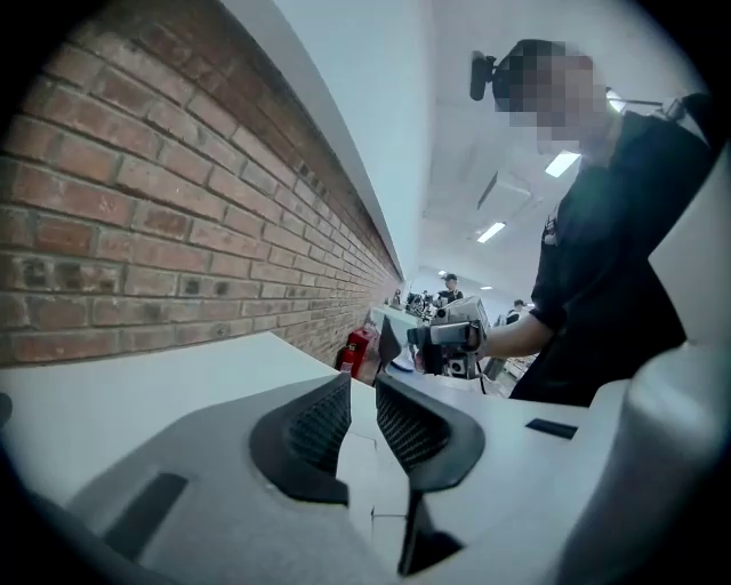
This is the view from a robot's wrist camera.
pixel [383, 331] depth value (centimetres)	144
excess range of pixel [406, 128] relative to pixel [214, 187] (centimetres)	52
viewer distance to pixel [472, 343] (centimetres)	27
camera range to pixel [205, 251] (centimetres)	30
